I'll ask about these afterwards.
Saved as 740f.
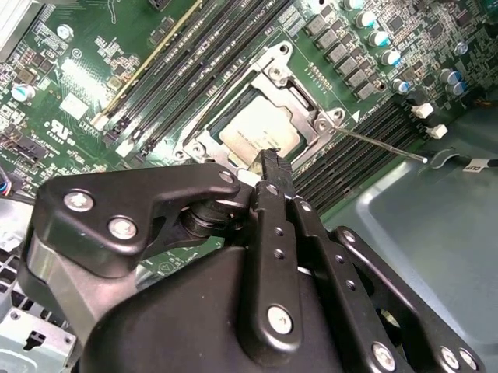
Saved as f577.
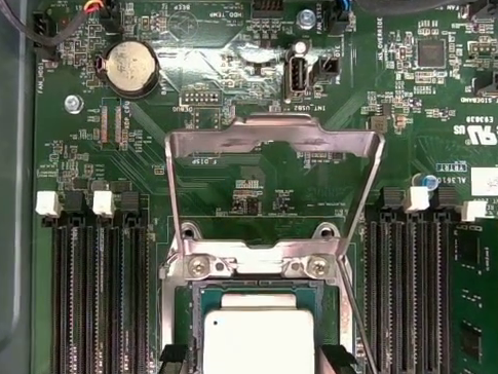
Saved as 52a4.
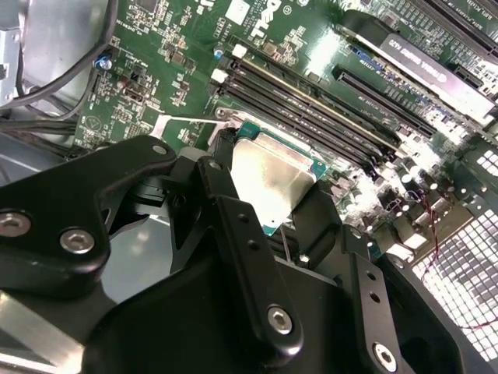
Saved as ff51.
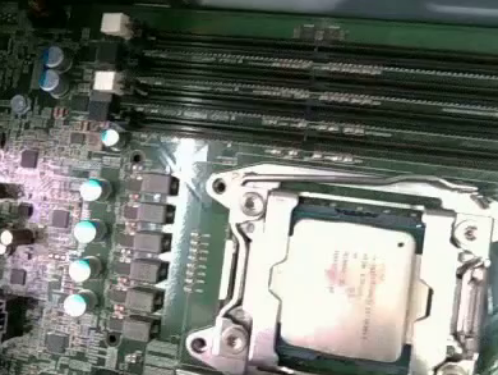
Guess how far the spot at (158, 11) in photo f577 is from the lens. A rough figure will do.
About 16 cm from the camera.

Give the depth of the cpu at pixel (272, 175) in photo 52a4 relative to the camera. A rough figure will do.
Looks like 15 cm.

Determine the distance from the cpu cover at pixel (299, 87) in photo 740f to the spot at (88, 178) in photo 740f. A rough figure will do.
14 cm

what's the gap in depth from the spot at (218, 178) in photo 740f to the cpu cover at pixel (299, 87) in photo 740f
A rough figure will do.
Roughly 7 cm.

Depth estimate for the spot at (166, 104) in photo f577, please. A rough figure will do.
The spot at (166, 104) in photo f577 sits about 16 cm away.

